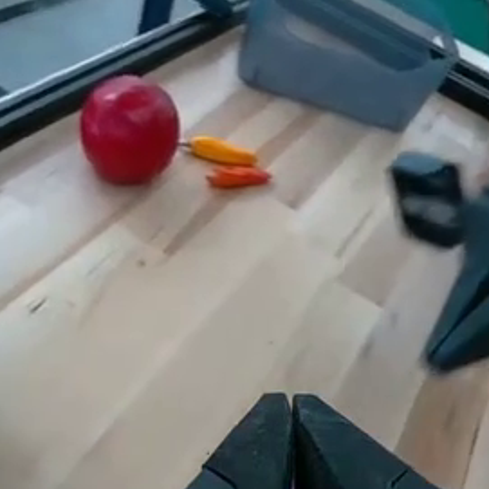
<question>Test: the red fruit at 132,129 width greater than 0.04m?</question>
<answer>yes</answer>
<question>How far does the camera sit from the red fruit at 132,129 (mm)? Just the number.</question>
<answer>376</answer>
